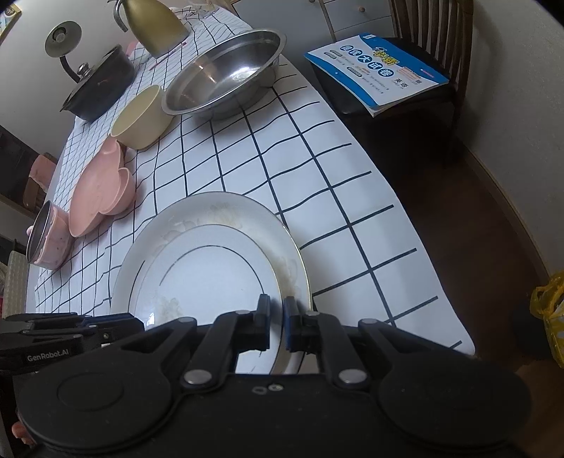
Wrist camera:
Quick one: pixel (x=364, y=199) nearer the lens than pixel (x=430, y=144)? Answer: yes
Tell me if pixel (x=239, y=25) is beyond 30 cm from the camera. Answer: yes
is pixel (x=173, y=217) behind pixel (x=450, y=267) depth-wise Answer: no
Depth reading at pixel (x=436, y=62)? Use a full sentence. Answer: Along the camera's viewing axis, pixel (x=436, y=62) is 58.9 cm out.
